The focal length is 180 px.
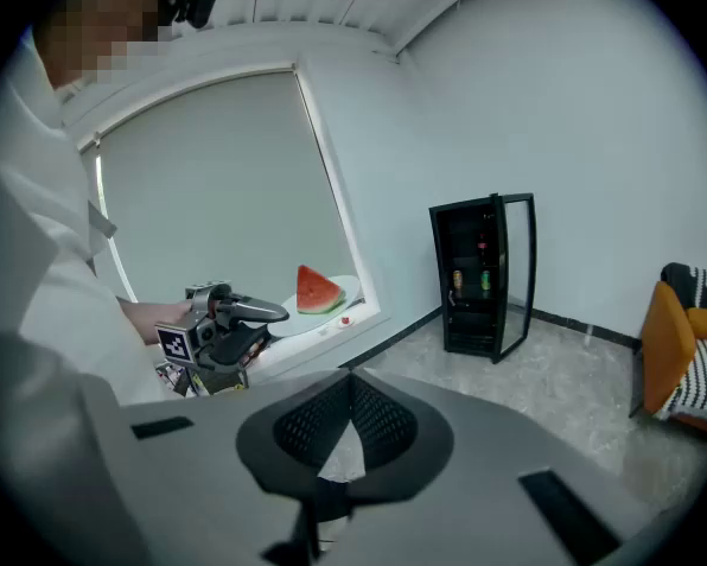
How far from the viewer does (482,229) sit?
96.6cm

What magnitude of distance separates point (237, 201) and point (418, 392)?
4.634 feet

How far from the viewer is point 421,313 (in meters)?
1.61

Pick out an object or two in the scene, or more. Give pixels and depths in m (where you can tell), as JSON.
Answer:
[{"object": "fridge", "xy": [482, 273], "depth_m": 1.055}, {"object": "watermelon", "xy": [319, 288]}]

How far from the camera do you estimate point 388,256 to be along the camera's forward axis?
1.36 metres

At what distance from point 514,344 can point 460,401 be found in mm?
1531

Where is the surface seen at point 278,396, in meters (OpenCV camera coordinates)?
(-0.034, 0.051, 0.069)

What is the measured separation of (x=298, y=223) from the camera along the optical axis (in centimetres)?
123.0

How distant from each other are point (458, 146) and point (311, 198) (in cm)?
126.3

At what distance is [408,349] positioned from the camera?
1422 mm

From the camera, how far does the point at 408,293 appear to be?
4.925 ft

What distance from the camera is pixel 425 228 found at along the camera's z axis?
4.804ft

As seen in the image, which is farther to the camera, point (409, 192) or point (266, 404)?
point (409, 192)

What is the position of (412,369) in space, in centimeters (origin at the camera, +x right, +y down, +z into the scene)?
(43.6, 64.8, 122.3)

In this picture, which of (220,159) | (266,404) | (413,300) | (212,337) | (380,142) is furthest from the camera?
(413,300)

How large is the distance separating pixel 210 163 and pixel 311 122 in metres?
0.81

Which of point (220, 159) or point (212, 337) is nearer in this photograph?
point (212, 337)

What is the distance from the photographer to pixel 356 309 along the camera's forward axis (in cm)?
155.2
